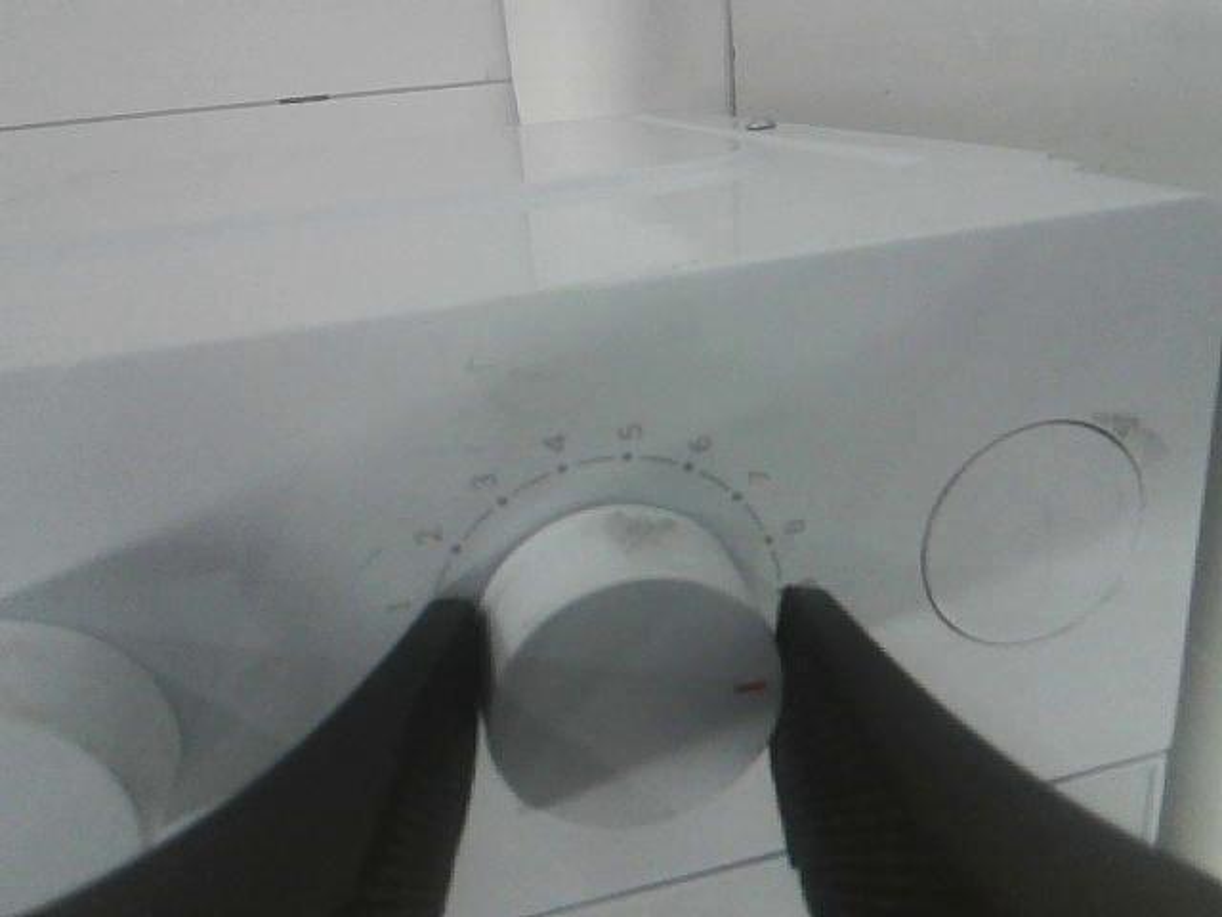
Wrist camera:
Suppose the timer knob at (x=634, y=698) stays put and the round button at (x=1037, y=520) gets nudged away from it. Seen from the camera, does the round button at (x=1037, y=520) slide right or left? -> right
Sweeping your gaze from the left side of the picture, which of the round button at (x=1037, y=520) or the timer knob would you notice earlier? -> the timer knob
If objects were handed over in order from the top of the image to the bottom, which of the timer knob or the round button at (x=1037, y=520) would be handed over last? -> the timer knob
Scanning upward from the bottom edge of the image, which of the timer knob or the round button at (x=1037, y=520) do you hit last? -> the round button
